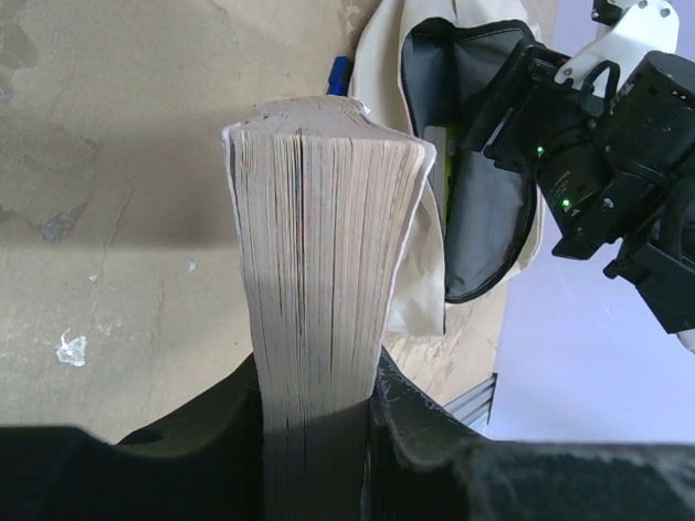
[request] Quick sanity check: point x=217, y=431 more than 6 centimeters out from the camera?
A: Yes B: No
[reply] A
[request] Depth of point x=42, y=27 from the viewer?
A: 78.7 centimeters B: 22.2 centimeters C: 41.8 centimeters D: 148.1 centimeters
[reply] B
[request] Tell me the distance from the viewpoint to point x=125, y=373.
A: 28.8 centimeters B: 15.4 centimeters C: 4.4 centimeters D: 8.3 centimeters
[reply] A
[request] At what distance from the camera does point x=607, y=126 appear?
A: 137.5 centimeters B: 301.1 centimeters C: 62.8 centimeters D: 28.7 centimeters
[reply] D
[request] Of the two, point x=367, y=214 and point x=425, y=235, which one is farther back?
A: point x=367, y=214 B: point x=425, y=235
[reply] B
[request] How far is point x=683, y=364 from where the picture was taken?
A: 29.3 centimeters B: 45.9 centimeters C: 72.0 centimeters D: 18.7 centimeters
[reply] C
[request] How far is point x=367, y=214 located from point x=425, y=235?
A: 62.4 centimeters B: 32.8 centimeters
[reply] B
